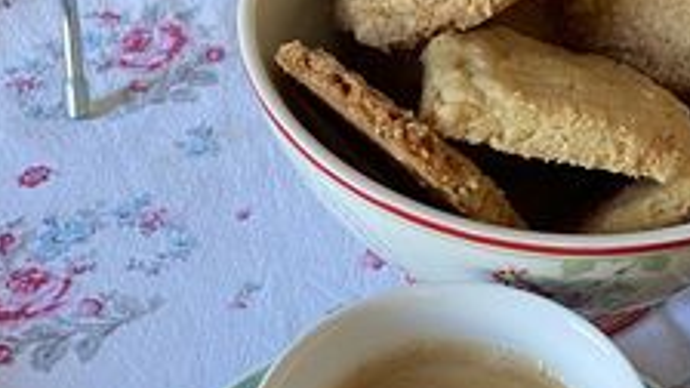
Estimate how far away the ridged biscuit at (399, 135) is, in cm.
47.0
